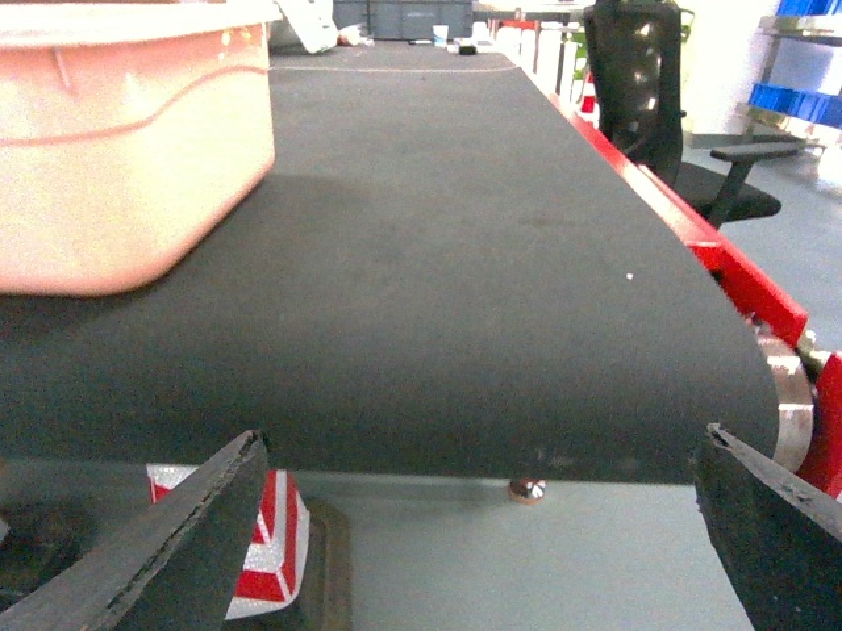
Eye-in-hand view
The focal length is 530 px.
Along the gripper's forward direction, how far do the fingertips have left to the box @ (117, 145)?
1. 201 mm
2. 104 mm
1.
Left of the end effector or right of it, where's the box @ (117, 145)?
1. right
2. left
2.
Up or down, going by the wrist camera, to point the end effector at the box @ (117, 145)?
1. up
2. down
1.
